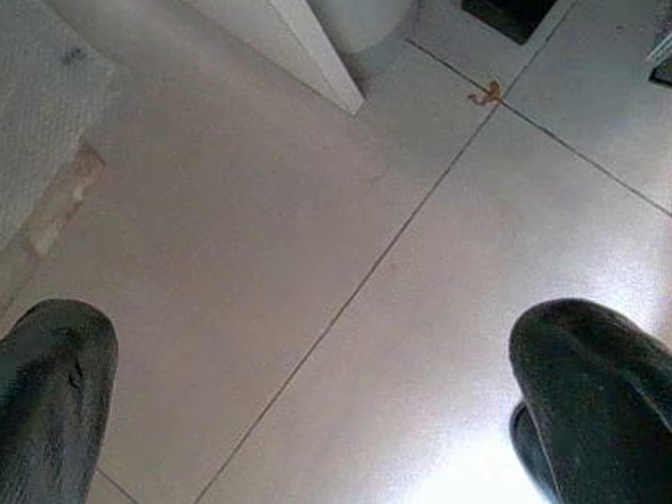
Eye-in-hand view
Q1. How much farther into the scene does pixel (10, 160) lie than pixel (551, 252)? A rough figure will do. Answer in a sentence.
A1. Pixel (10, 160) is farther by 0.11m.

Q2. distance from camera to pixel (179, 402)? A rough figure will do. Tell me briefly.
A2. Depth: 0.67m.

Q3. Length of the straight line joining pixel (267, 177) and pixel (551, 252)? A rough figure will do. Answer in a sentence.
A3. My estimate is 0.28m.

